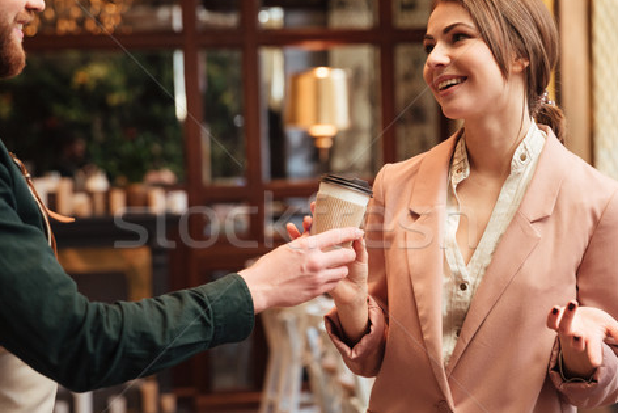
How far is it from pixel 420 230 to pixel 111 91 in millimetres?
6000

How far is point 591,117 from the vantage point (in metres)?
4.21

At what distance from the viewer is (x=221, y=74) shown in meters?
6.05

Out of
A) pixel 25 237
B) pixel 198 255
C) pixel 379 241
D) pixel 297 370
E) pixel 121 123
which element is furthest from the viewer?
pixel 121 123

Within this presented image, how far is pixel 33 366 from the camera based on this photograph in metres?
1.15

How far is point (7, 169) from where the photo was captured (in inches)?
46.3

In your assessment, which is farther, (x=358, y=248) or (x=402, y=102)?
(x=402, y=102)

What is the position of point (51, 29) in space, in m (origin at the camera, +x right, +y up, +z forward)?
(-1.85, 1.27, 5.91)

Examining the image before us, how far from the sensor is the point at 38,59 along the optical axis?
23.2 ft

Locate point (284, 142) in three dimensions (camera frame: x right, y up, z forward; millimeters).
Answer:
(-181, 479, 6160)

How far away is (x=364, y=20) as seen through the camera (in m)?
6.12

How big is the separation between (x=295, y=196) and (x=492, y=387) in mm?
4647

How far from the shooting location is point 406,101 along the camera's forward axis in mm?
6154

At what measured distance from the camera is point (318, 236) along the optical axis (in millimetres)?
1305

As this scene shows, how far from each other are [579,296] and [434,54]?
49 centimetres

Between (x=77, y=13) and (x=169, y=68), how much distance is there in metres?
1.01

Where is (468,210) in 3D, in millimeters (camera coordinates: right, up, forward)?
(293, -7, 1523)

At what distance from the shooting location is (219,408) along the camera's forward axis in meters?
5.69

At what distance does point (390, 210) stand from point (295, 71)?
4.67m

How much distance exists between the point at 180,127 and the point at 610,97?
3.98 meters

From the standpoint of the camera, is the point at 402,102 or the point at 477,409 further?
the point at 402,102

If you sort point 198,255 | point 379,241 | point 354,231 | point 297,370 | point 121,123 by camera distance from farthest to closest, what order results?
point 121,123, point 198,255, point 297,370, point 379,241, point 354,231

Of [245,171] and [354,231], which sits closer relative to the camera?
[354,231]
